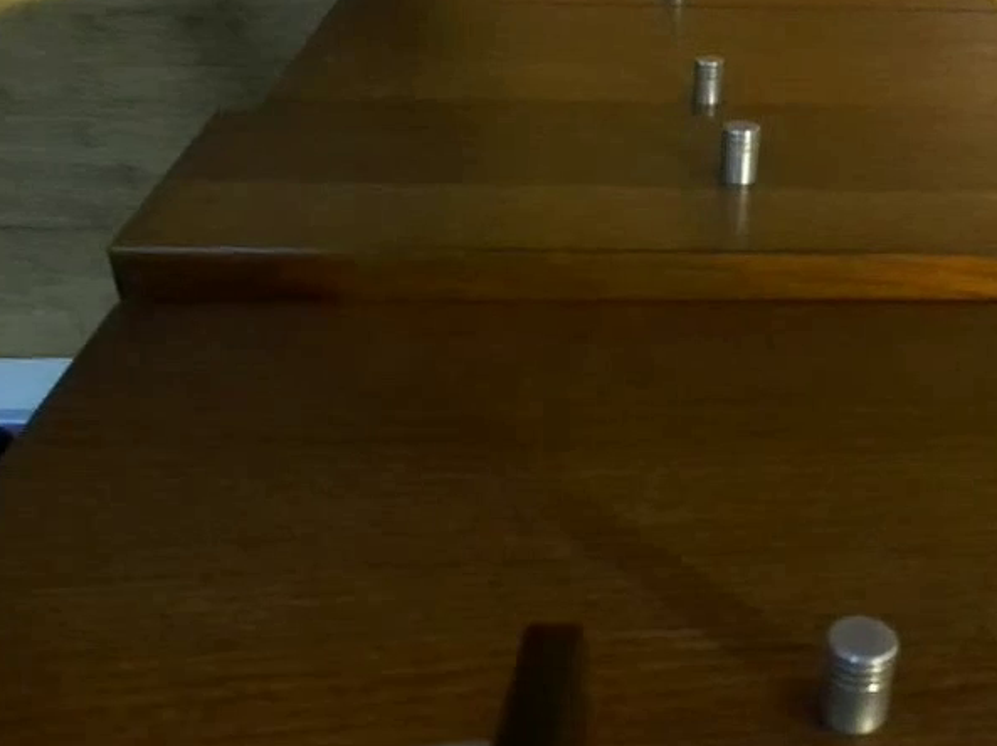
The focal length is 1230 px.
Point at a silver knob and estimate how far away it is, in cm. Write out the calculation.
Pixel: (859, 639)
Edge pixels: (853, 735), (865, 616)
Span in pixels = sqrt((865 - 853)^2 + (735 - 616)^2) = 120 px
True span: about 2.0 cm
Distance from the camera = focal length * true span / span in pixels = 1230 * 2.0 / 120 = 20.5 cm
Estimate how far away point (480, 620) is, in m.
0.23
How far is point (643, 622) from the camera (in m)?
0.23
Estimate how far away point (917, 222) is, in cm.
36.9
